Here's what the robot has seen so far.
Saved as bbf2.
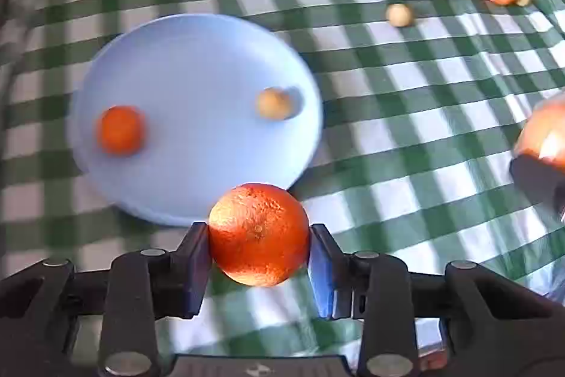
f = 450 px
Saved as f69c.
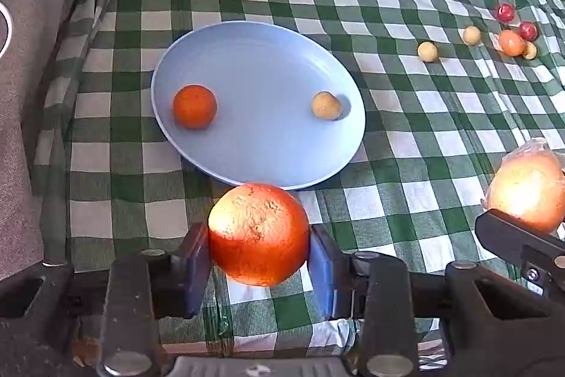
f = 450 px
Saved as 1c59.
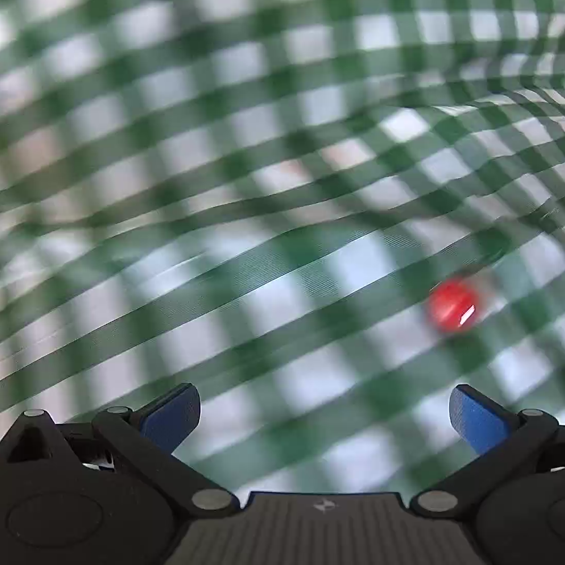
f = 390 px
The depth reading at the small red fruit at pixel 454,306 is 0.23 m.
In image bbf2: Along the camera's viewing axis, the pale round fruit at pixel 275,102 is 0.36 m out.
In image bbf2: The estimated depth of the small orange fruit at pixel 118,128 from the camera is 0.32 m.
